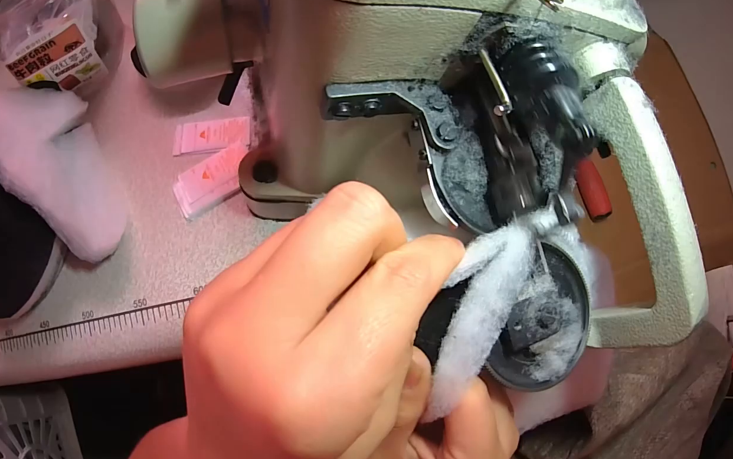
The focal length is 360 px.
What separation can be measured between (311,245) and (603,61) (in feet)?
0.41

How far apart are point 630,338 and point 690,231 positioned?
0.05 m

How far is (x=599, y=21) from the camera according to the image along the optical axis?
0.301ft

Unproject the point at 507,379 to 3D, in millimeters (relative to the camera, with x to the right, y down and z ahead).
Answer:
(52, 54, 117)

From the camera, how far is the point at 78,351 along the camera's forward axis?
0.20 meters

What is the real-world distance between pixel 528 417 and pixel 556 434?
0.381ft

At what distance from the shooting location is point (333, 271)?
0.264ft

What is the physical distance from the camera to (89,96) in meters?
0.25

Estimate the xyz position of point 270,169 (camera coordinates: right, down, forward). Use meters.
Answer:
(-0.057, -0.036, 0.209)

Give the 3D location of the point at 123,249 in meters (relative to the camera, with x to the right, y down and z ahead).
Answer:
(-0.184, 0.010, 0.230)

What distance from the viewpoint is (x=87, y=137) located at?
0.725 ft

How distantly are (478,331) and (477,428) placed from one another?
37 millimetres

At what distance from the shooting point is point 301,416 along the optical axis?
0.06m

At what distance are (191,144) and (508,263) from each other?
248 mm

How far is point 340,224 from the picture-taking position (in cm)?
8.3

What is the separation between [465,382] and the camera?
0.11 metres

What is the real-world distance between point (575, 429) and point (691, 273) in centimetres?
23.4

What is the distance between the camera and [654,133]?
0.320ft
